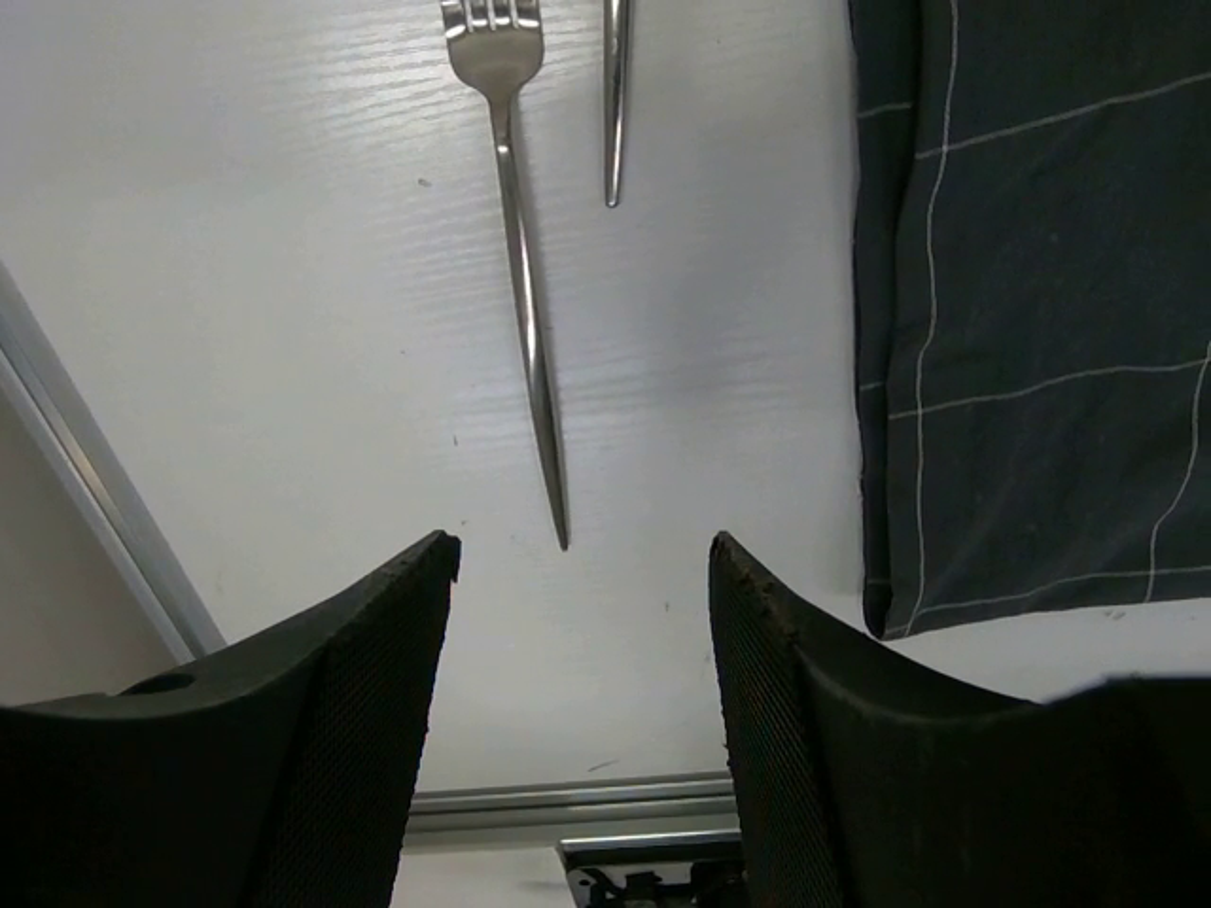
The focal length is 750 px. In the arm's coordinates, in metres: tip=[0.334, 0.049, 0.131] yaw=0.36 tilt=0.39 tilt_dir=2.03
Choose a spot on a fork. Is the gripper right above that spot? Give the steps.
Fork: pixel (494, 36)
Where the gripper would land: (604, 342)
Error right in the image ≈ -0.030 m
Error up in the image ≈ 0.093 m
Image right, in the arm's axes = (cos(yaw), sin(yaw)) = (cos(0.36), sin(0.36)) = (0.936, 0.352)
Image up, in the arm's axes = (-sin(yaw), cos(yaw)) = (-0.352, 0.936)
Move = error right · image right + error up · image up = -0.030 · (0.936, 0.352) + 0.093 · (-0.352, 0.936) = (-0.061, 0.076) m
Goal = tip + move = (0.334, 0.049) + (-0.061, 0.076) = (0.273, 0.125) m
Distance to move = √((-0.061)² + 0.076²) = 0.097 m
Lined up (within 0.02 m)? 0.097 ≥ 0.02, so no
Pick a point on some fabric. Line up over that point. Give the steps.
Fabric: pixel (1032, 231)
Where the gripper would land: (604, 342)
Error right in the image ≈ 0.130 m
Error up in the image ≈ 0.042 m
Image right, in the arm's axes = (cos(yaw), sin(yaw)) = (cos(0.36), sin(0.36)) = (0.936, 0.352)
Image up, in the arm's axes = (-sin(yaw), cos(yaw)) = (-0.352, 0.936)
Move = error right · image right + error up · image up = 0.130 · (0.936, 0.352) + 0.042 · (-0.352, 0.936) = (0.107, 0.085) m
Goal = tip + move = (0.334, 0.049) + (0.107, 0.085) = (0.441, 0.134) m
Distance to move = √(0.107² + 0.085²) = 0.137 m
Lined up already (within 0.02 m)? 0.137 ≥ 0.02, so no
